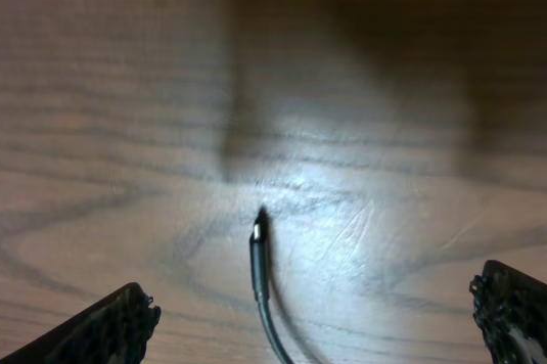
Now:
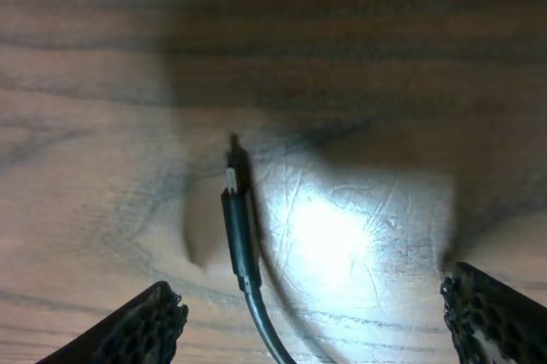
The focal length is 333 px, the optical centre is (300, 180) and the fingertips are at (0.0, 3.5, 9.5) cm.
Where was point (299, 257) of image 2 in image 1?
[295, 281]
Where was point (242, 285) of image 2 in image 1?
[257, 298]
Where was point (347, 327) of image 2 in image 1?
[326, 332]
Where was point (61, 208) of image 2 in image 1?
[137, 237]
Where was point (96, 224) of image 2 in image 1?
[159, 249]
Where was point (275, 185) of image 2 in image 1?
[284, 234]
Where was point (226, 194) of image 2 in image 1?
[252, 239]
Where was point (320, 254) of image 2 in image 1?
[310, 279]
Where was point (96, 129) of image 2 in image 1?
[171, 191]
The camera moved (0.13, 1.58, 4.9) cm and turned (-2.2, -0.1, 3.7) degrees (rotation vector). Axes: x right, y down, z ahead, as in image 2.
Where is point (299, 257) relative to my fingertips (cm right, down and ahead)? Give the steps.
Same point in image 1: (295, 281)
Lens distortion: small
Corrected for the turn = (295, 281) rotated by (2.2, 0.1, -3.7) degrees = (302, 267)
Shift in y = 267 - 257 = 10 px
Pixels from centre = 267 - 180 = 87 px
Depth = (focal length * move down - pixels from centre * move ahead) / shift = (333 * 1.58 - 87 * 4.9) / 10 = (526.14 - 426.3) / 10 = 99.84 / 10 = 10.0 cm
Right of the camera = (x - centre x) * depth / focal length = (299 - 300) * 10.0 / 333 = 0.0 cm
Down from the camera = (y - centre y) * depth / focal length = (257 - 180) * 10.0 / 333 = 2.3 cm
Offset = (right, down, depth) - fingertips = (0.0, 2.3, 10.0) - (0.0, 3.5, 9.5) = (0.0, -1.2, 0.5) cm
Would the fingertips close on that exact spot? maybe
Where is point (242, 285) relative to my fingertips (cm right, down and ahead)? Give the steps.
Same point in image 1: (257, 298)
Lens distortion: small
Corrected for the turn = (257, 298) rotated by (2.2, 0.1, -3.7) degrees = (265, 286)
Shift in x = 265 - 242 = 23 px
Pixels from centre = 265 - 300 = -35 px
Depth = (focal length * move right - pixels from centre * move ahead) / shift = (333 * 0.13 - (-35) * 4.9) / 23 = (43.29 - (-171.5)) / 23 = 214.79 / 23 = 9.3 cm
Right of the camera = (x - centre x) * depth / focal length = (242 - 300) * 9.3 / 333 = -1.6 cm
Down from the camera = (y - centre y) * depth / focal length = (285 - 180) * 9.3 / 333 = 2.9 cm
Offset = (right, down, depth) - fingertips = (-1.6, 2.9, 9.3) - (0.0, 3.5, 9.5) = (-1.6, -0.6, -0.2) cm
Would the fingertips close on that exact spot? yes
